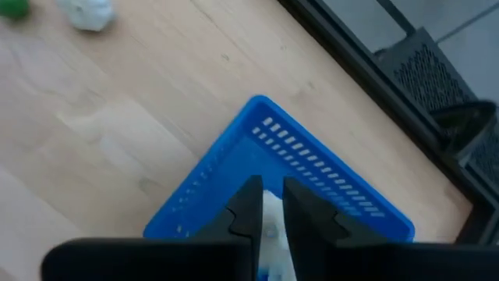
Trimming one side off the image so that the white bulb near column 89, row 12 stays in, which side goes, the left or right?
right
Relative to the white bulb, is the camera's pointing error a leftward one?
no
